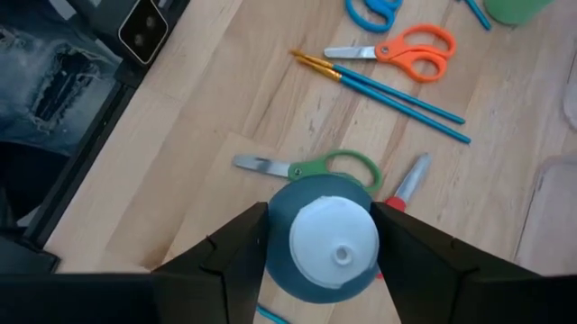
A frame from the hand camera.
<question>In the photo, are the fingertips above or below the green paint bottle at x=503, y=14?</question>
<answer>In the photo, the fingertips are below the green paint bottle at x=503, y=14.</answer>
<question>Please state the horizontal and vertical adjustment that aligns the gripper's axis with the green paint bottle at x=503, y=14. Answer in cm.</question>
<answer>Go 19.3 cm to the right and 9.2 cm up.</answer>
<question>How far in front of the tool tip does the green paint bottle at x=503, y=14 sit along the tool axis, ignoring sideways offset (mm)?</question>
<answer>212 mm in the pointing direction.</answer>
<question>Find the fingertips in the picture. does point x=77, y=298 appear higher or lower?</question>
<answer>Point x=77, y=298 is lower in the picture.</answer>
